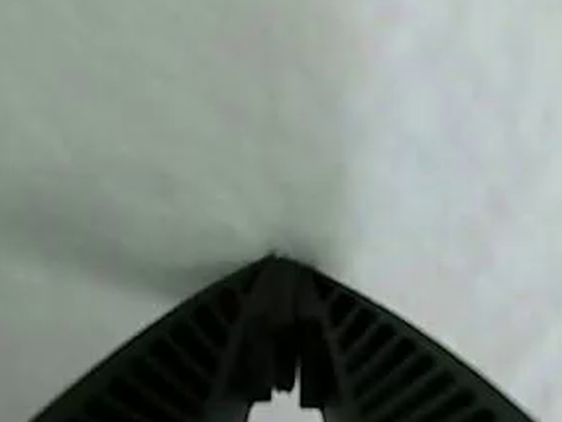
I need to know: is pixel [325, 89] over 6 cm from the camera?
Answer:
yes
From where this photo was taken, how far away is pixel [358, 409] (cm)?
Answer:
roughly 9.8 cm
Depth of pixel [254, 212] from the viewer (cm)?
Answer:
roughly 13.9 cm
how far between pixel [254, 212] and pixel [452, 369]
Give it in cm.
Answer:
roughly 4.6 cm
